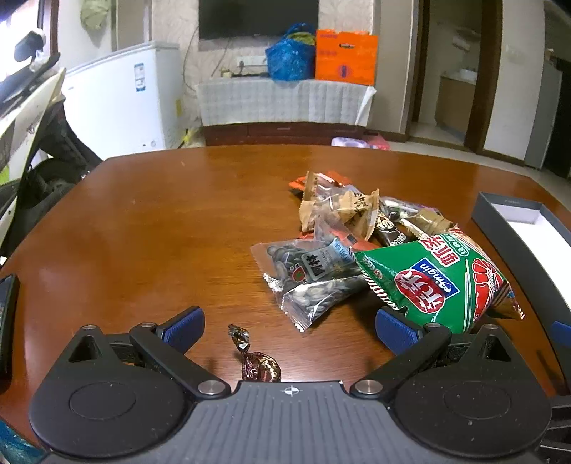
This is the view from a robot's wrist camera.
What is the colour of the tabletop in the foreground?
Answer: The tabletop is brown.
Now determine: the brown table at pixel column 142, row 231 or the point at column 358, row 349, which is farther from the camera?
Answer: The brown table at pixel column 142, row 231.
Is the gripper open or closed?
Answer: The gripper is open.
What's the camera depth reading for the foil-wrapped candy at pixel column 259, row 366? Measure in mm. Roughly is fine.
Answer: 153 mm.
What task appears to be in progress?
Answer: Picking up small wrapped items
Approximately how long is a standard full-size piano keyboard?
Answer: About 1.2 metres
